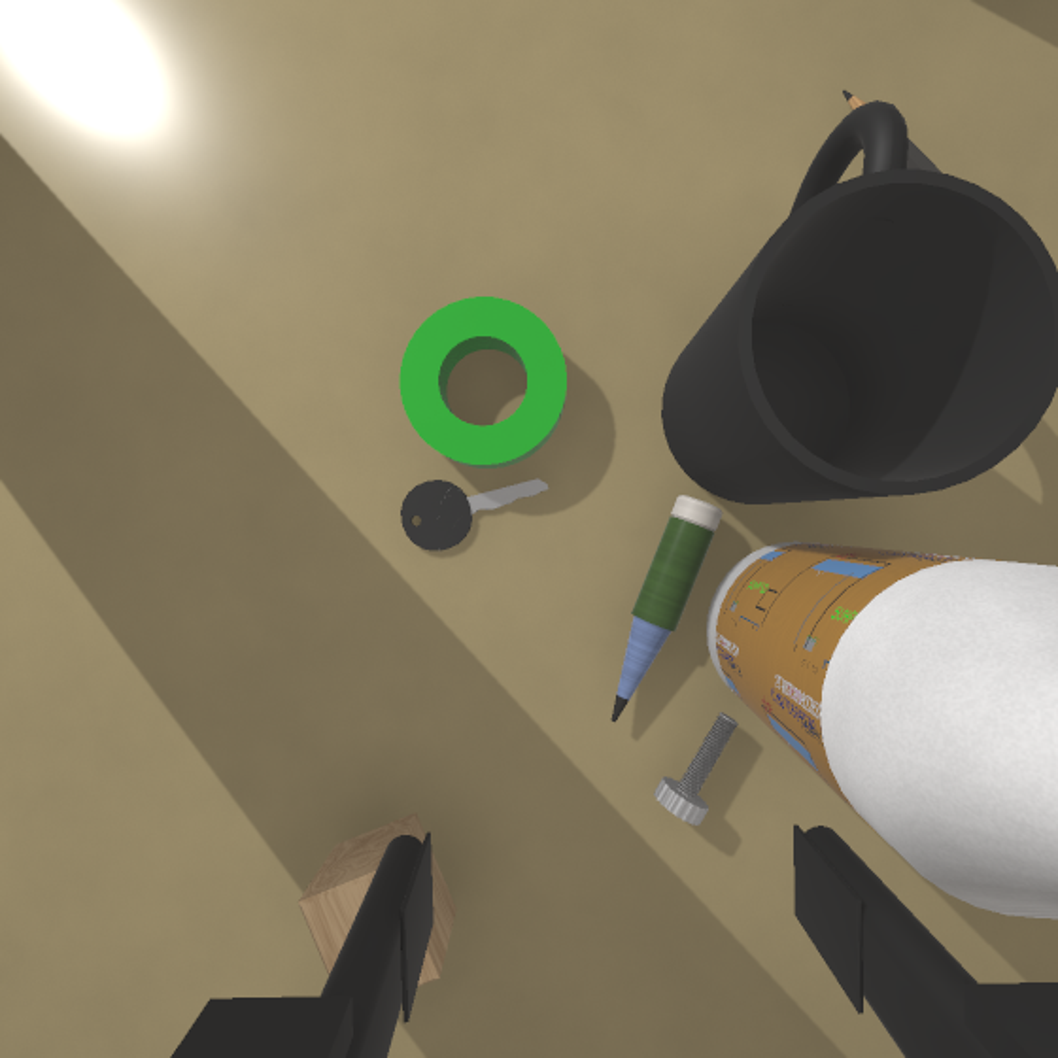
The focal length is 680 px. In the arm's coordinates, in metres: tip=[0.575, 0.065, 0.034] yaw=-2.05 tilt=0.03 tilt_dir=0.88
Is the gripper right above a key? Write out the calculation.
Key: pixel (454, 511)
Going straight down, the gripper lands at: (585, 711)
Offset right in the image ≈ -0.049 m
Offset up in the image ≈ 0.078 m
Image right, in the arm's axes = (cos(yaw), sin(yaw)) = (cos(-2.05), sin(-2.05)) = (-0.461, -0.887)
Image up, in the arm's axes = (-sin(yaw), cos(yaw)) = (0.887, -0.461)
Move = offset right * image right + offset up * image up = -0.049 * (-0.461, -0.887) + 0.078 * (0.887, -0.461) = (0.092, 0.008) m
New position = tip + move = (0.575, 0.065) + (0.092, 0.008) = (0.667, 0.073) m
Length of the move = sqrt(0.092^2 + 0.008^2) = 0.092 m
Lined up (within 0.02 m)? 0.092 >= 0.02, so no
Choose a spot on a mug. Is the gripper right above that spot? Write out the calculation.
Mug: pixel (870, 337)
Going straight down, the gripper lands at: (585, 711)
Offset right in the image ≈ 0.095 m
Offset up in the image ≈ 0.132 m
Image right, in the arm's axes = (cos(yaw), sin(yaw)) = (cos(-2.05), sin(-2.05)) = (-0.461, -0.887)
Image up, in the arm's axes = (-sin(yaw), cos(yaw)) = (0.887, -0.461)
Move = offset right * image right + offset up * image up = 0.095 * (-0.461, -0.887) + 0.132 * (0.887, -0.461) = (0.073, -0.145) m
New position = tip + move = (0.575, 0.065) + (0.073, -0.145) = (0.648, -0.080) m
Length of the move = sqrt(0.073^2 + (-0.145)^2) = 0.162 m
Lined up (within 0.02 m)? 0.162 >= 0.02, so no
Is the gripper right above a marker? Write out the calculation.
Marker: pixel (665, 588)
Going straight down, the gripper lands at: (585, 711)
Offset right in the image ≈ 0.029 m
Offset up in the image ≈ 0.049 m
Image right, in the arm's axes = (cos(yaw), sin(yaw)) = (cos(-2.05), sin(-2.05)) = (-0.461, -0.887)
Image up, in the arm's axes = (-sin(yaw), cos(yaw)) = (0.887, -0.461)
Move = offset right * image right + offset up * image up = 0.029 * (-0.461, -0.887) + 0.049 * (0.887, -0.461) = (0.030, -0.048) m
New position = tip + move = (0.575, 0.065) + (0.030, -0.048) = (0.605, 0.017) m
Length of the move = sqrt(0.030^2 + (-0.048)^2) = 0.057 m
Lined up (within 0.02 m)? 0.057 >= 0.02, so no
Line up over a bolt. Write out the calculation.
Bolt: pixel (696, 773)
Going straight down, the gripper lands at: (585, 711)
Offset right in the image ≈ 0.040 m
Offset up in the image ≈ -0.020 m
Image right, in the arm's axes = (cos(yaw), sin(yaw)) = (cos(-2.05), sin(-2.05)) = (-0.461, -0.887)
Image up, in the arm's axes = (-sin(yaw), cos(yaw)) = (0.887, -0.461)
Move = offset right * image right + offset up * image up = 0.040 * (-0.461, -0.887) + (-0.020) * (0.887, -0.461) = (-0.036, -0.026) m
New position = tip + move = (0.575, 0.065) + (-0.036, -0.026) = (0.539, 0.039) m
Length of the move = sqrt((-0.036)^2 + (-0.026)^2) = 0.044 m
Lined up before the move (within 0.02 m)? 0.044 >= 0.02, so no
